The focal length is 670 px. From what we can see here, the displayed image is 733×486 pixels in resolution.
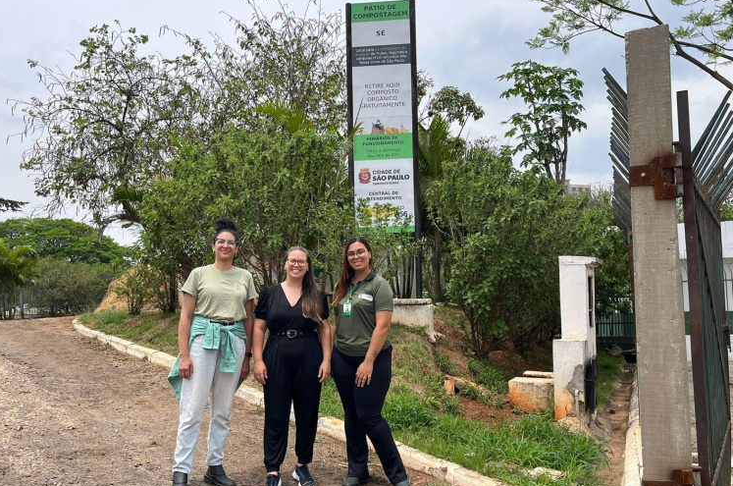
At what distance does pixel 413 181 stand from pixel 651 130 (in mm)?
8324

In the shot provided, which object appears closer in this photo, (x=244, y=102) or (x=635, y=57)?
(x=635, y=57)

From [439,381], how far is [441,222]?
3.61 m

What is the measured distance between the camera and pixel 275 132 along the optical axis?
10.6 metres

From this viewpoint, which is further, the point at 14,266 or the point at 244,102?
the point at 14,266

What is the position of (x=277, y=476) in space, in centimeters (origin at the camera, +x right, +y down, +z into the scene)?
(-60, 156, 443)

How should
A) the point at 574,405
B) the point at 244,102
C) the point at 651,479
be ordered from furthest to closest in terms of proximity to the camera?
the point at 244,102, the point at 574,405, the point at 651,479

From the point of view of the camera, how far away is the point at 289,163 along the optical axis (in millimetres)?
9438

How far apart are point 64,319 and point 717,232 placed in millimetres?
17052

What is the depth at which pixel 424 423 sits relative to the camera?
21.1ft

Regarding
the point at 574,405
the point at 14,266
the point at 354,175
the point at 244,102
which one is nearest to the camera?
the point at 574,405

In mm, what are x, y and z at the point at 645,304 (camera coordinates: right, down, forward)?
(1372, 305, 3300)

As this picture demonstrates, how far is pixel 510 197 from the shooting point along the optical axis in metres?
10.2

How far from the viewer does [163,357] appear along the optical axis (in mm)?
9758

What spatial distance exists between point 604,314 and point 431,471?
14251 mm

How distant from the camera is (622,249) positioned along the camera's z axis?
16.6 metres

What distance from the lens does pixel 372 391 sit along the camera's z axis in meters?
4.48

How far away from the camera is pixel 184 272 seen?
11.8 metres

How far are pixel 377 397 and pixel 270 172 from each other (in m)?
5.38

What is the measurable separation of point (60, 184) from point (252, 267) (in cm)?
839

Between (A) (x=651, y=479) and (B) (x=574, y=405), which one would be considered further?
(B) (x=574, y=405)

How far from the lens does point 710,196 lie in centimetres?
400

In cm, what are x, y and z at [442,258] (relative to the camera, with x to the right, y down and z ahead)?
(167, 35, 1483)
